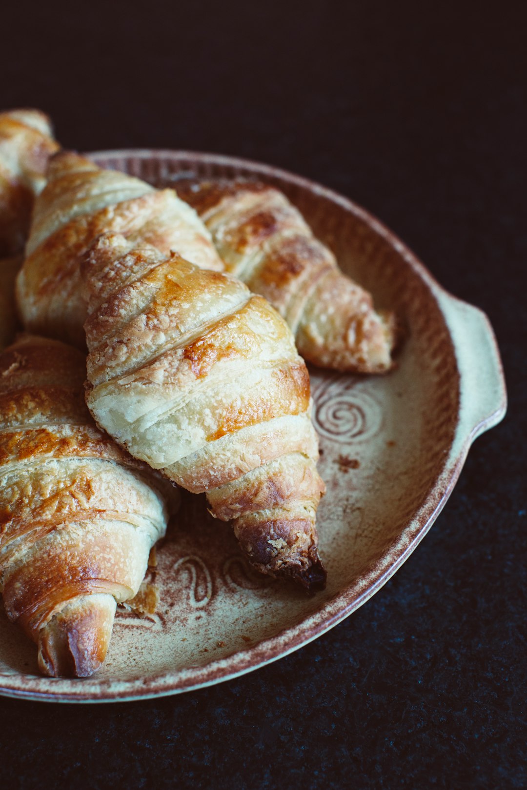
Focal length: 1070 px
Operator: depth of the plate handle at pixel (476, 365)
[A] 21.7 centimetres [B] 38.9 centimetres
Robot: B
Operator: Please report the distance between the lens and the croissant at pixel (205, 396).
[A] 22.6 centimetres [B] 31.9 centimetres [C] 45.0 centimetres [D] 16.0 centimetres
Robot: B
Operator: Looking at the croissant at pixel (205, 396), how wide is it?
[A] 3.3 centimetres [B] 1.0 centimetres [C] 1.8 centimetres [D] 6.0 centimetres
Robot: D
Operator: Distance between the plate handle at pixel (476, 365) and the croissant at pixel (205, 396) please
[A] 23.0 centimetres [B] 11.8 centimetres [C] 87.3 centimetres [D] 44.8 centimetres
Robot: B
